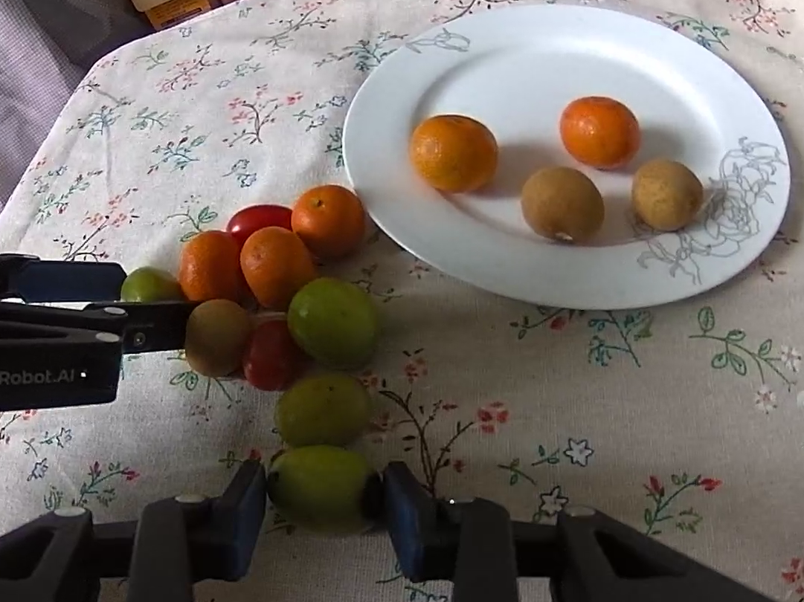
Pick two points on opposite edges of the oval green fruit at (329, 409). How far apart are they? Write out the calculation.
Actual size: about 3.1 cm
Edge pixels: (275, 411), (370, 409)
Size in pixels = sqrt((370 - 275)^2 + (411 - 409)^2) = 95 px
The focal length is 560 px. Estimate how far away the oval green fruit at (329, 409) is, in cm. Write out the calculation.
Depth = focal length * actual size / size in pixels = 560 * 3.1 / 95 = 18.3 cm
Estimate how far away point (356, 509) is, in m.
0.135
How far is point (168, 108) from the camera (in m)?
0.341
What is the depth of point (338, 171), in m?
0.255
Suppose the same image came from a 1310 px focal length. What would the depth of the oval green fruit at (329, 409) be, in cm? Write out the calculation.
Depth = focal length * actual size / size in pixels = 1310 * 3.1 / 95 = 42.7 cm
